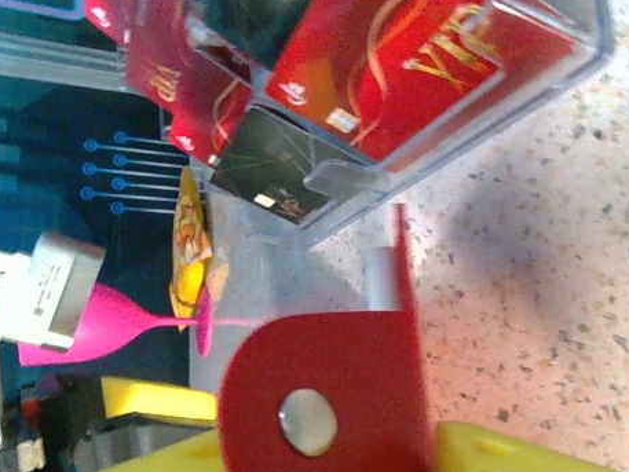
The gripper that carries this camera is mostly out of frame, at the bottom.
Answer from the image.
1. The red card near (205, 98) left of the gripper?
yes
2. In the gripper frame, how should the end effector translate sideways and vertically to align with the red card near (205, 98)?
The gripper should go 5.8 cm left and 3.1 cm up.
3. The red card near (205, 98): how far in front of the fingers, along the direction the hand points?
Around 15.8 cm forward.
